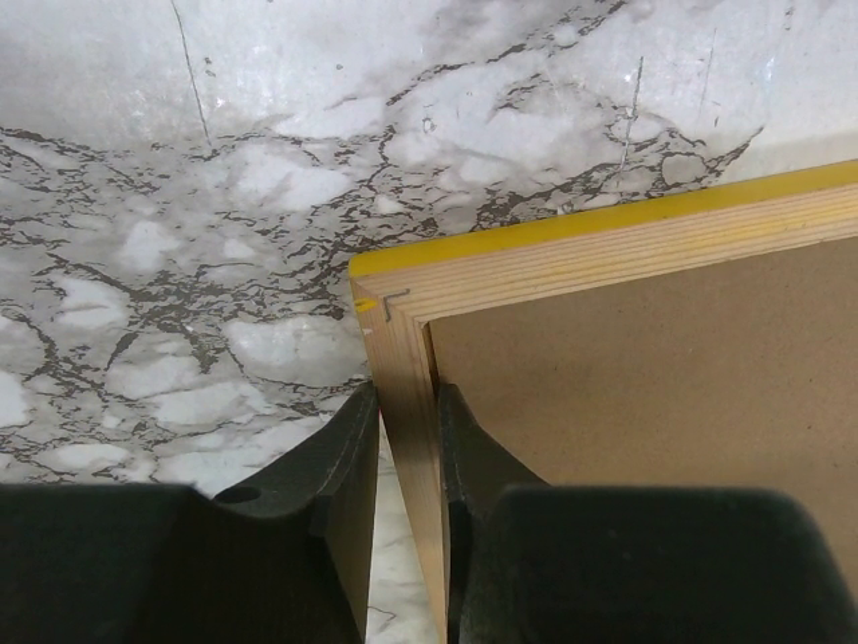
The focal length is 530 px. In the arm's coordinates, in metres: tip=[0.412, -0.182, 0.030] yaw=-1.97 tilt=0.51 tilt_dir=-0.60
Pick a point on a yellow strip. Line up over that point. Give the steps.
Yellow strip: pixel (835, 175)
Spot straight below the gripper: (409, 394)
Error right in the picture ≈ 0.116 m
Error up in the picture ≈ 0.059 m
Picture right, in the arm's axes = (cos(yaw), sin(yaw)) = (cos(-1.97), sin(-1.97)) = (-0.389, -0.921)
Picture up, in the arm's axes = (-sin(yaw), cos(yaw)) = (0.921, -0.389)
Move = error right × picture right + error up × picture up = 0.116 × (-0.389, -0.921) + 0.059 × (0.921, -0.389) = (0.009, -0.130) m
Target = tip + move = (0.412, -0.182) + (0.009, -0.130) = (0.421, -0.312) m
Distance to move = √(0.009² + (-0.130)²) = 0.130 m
Already lined up (within 0.02 m)? 0.130 ≥ 0.02, so no
